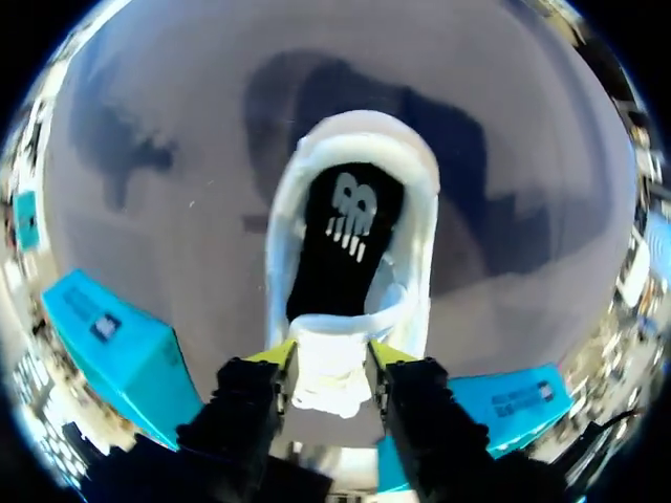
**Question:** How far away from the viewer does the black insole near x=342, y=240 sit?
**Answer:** 153 mm

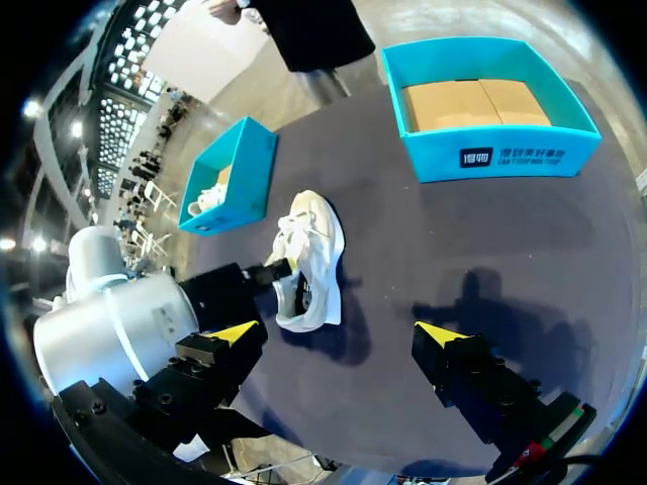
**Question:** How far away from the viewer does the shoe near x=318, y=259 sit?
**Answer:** 373 mm

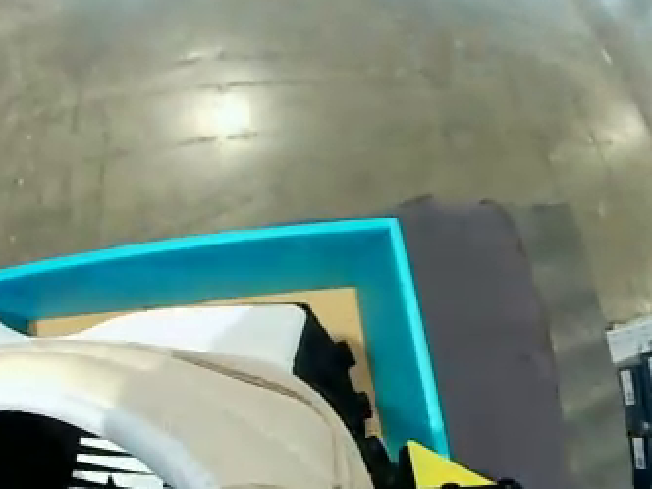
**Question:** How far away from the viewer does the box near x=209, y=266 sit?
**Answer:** 301 mm

